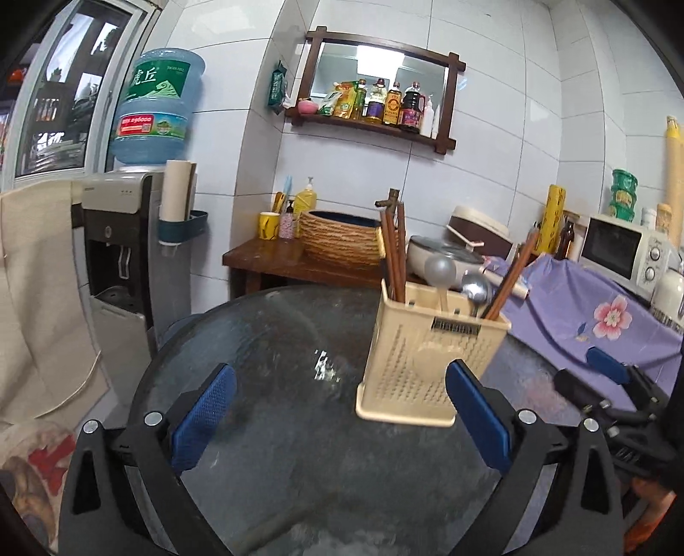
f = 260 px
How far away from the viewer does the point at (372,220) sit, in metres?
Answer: 1.067
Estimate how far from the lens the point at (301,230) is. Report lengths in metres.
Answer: 0.879
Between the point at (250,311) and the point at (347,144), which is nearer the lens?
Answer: point at (250,311)
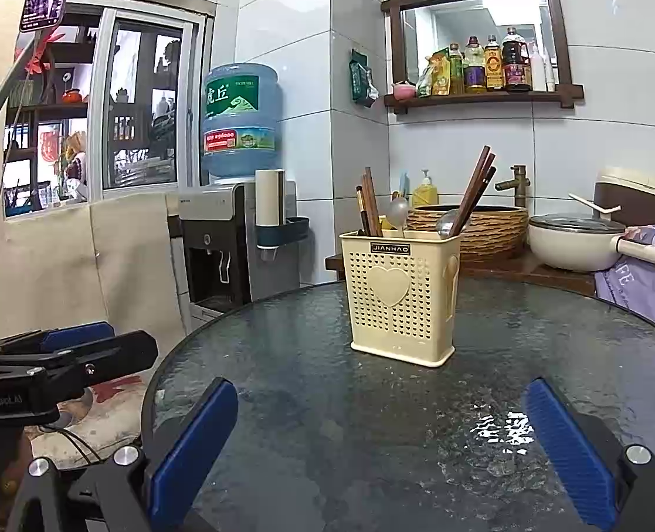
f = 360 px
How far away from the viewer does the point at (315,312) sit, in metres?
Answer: 0.648
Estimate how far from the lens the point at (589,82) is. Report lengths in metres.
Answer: 0.912
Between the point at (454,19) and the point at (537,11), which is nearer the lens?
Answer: point at (537,11)
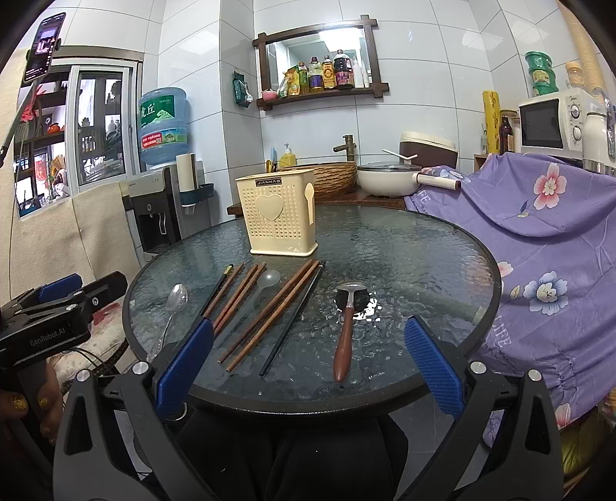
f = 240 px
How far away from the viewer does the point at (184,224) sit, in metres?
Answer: 1.009
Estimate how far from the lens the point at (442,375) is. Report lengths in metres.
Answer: 0.068
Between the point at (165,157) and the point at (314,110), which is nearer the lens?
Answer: point at (165,157)
